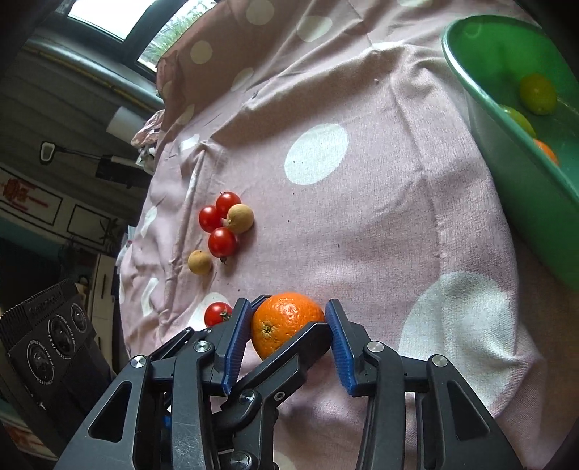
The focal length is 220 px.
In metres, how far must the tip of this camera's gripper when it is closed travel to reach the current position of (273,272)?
0.049

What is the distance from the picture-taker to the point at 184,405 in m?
0.047

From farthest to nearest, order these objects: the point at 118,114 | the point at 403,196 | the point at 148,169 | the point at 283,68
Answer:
the point at 118,114 → the point at 148,169 → the point at 283,68 → the point at 403,196

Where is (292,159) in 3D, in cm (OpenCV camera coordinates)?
(0.3, -8.5, 20.2)

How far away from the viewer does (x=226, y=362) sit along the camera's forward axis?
7.1 centimetres

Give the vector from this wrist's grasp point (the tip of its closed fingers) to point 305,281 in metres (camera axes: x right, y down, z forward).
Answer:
(0.010, -0.013, 0.024)

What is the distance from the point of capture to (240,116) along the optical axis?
236mm

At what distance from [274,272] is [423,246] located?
0.110m

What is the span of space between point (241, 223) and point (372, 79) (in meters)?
0.184

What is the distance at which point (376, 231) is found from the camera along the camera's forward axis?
5.02 inches

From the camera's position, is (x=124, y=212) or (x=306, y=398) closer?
(x=306, y=398)

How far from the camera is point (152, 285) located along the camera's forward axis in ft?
0.993

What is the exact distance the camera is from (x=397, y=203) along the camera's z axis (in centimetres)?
11.9

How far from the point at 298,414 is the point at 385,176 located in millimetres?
149

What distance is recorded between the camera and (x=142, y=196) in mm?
1628

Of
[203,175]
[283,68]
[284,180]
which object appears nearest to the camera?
[284,180]

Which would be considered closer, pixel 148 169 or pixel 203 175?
pixel 203 175

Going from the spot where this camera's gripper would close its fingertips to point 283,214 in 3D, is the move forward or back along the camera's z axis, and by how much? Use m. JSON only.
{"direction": "forward", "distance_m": 0.057}

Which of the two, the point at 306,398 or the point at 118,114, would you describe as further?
the point at 118,114

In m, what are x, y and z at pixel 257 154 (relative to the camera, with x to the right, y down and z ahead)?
(-0.036, -0.108, 0.240)

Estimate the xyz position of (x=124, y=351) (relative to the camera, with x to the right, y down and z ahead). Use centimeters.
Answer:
(-148.8, 93.5, 145.6)

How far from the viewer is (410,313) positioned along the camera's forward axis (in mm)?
101

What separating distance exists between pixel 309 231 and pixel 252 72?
15.82 inches

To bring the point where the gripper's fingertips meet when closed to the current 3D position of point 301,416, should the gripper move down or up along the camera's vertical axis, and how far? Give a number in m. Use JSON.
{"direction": "down", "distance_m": 0.048}

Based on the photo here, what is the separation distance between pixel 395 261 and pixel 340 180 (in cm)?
7.6

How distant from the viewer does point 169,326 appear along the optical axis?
0.201 metres

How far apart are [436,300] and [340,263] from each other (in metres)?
0.067
